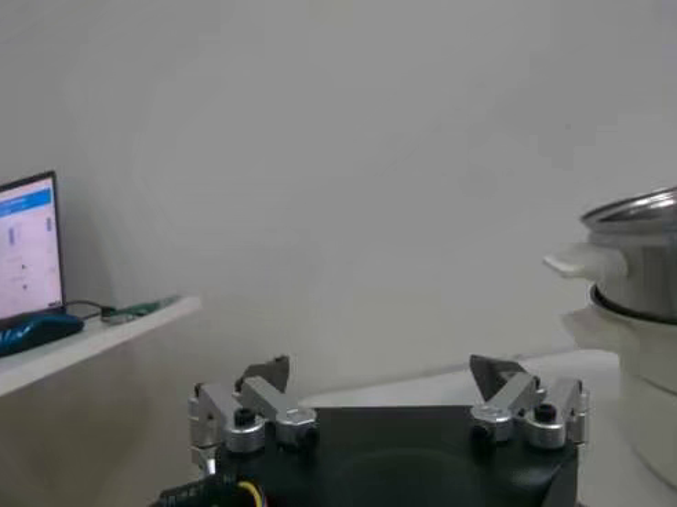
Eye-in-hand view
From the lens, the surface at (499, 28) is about 25.4 inches away.
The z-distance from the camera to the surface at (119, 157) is 31.3 inches.
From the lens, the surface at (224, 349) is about 31.1 inches away.
